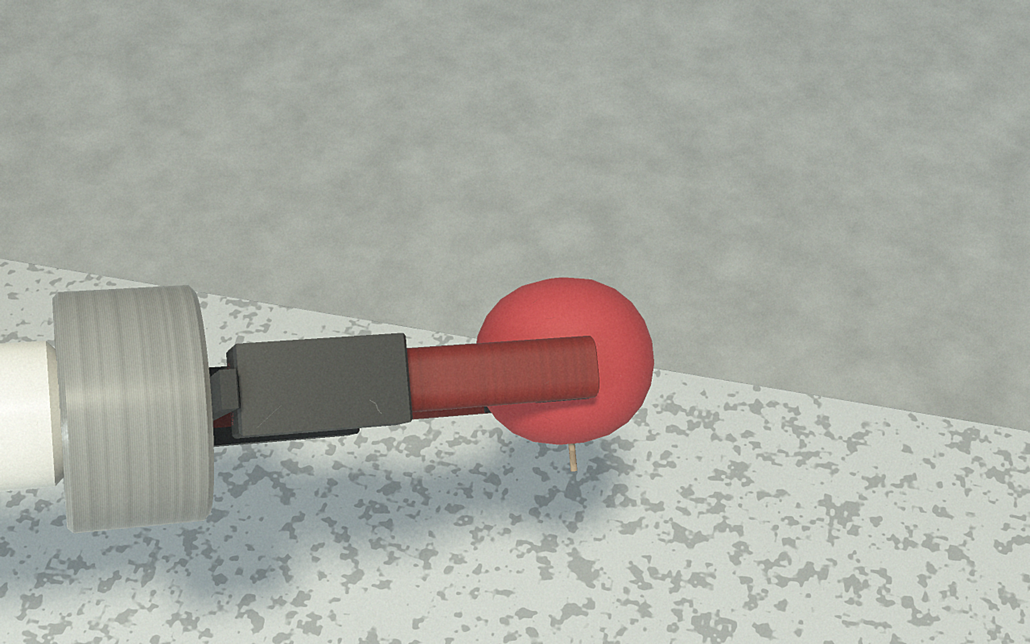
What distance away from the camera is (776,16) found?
7.084 ft

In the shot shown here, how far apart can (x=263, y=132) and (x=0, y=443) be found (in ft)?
5.034

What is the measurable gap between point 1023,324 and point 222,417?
1.378 meters

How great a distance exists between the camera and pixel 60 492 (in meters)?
0.848

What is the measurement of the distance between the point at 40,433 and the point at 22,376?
0.020m

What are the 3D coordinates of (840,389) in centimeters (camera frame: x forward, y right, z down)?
(171.5, 35.5, 7.3)

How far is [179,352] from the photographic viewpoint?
1.664 ft

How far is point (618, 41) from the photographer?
2.124m

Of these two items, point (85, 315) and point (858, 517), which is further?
point (858, 517)

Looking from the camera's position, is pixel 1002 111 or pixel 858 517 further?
pixel 1002 111

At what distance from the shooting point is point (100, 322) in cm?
50.8

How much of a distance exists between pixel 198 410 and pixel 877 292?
1407 millimetres

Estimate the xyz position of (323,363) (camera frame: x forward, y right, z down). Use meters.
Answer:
(0.500, -0.061, 0.013)

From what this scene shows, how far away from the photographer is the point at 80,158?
197.3cm

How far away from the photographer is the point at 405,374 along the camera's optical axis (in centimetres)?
50.7

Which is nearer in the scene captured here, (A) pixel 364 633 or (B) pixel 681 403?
(A) pixel 364 633

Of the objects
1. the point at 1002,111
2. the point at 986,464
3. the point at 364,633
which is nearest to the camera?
the point at 364,633

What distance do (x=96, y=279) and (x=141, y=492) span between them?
47.2cm

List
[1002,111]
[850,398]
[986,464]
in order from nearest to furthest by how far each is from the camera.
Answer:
1. [986,464]
2. [850,398]
3. [1002,111]

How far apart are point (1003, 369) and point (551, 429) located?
1.283 m

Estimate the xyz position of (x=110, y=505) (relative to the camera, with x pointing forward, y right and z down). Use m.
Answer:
(0.509, -0.131, 0.060)

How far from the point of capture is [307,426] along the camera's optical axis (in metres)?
0.496

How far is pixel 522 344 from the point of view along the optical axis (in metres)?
0.533
